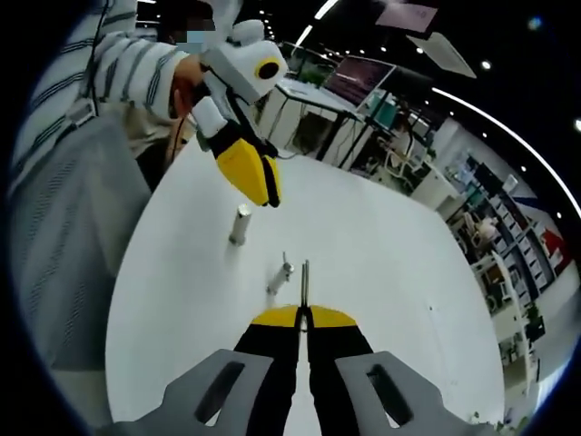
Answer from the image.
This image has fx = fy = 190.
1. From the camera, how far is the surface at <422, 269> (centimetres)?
43.4 centimetres from the camera.
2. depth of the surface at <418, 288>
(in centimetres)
Roughly 37.4 centimetres from the viewpoint.
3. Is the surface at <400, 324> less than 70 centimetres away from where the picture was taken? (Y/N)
Y
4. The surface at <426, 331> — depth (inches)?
Estimated at 11.4 inches.
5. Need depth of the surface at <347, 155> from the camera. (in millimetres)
Estimated at 1931 millimetres.
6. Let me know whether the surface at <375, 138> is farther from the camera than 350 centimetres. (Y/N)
N
